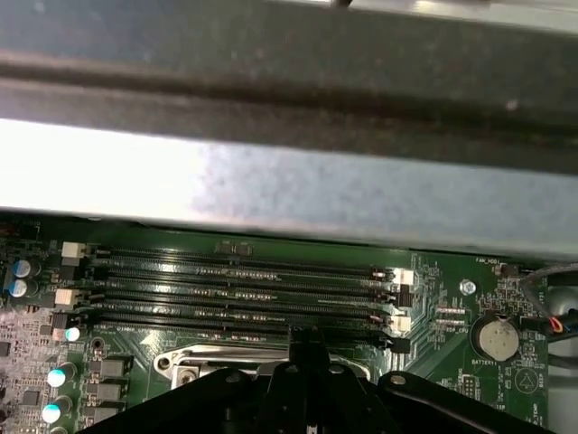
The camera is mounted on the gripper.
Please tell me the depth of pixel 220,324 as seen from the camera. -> 0.172 m
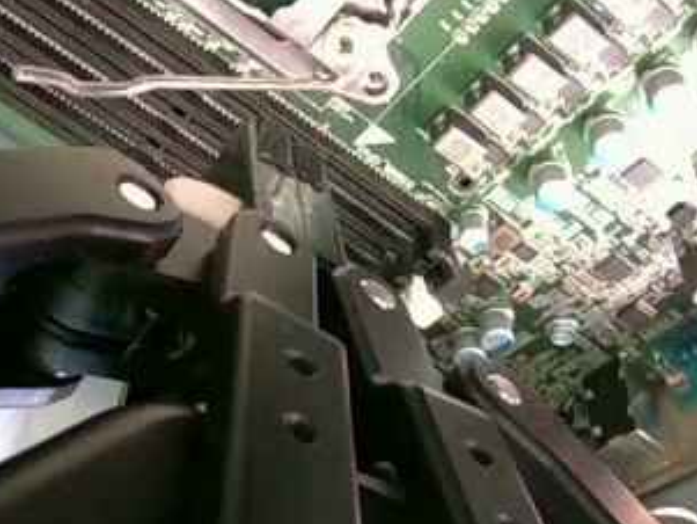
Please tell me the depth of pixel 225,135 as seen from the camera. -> 0.209 m
